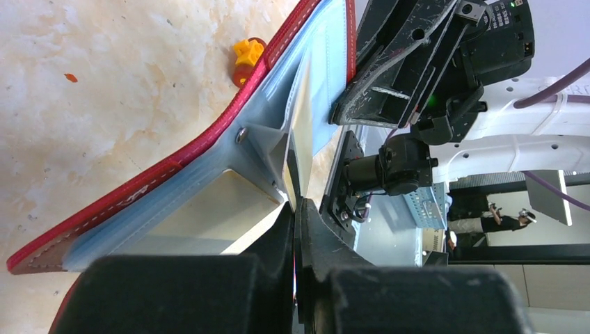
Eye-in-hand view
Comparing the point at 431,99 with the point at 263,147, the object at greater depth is the point at 431,99.
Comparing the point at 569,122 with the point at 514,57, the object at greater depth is the point at 569,122.
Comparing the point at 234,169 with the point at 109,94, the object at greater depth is the point at 109,94.
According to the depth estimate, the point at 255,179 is 13.7 cm from the camera.
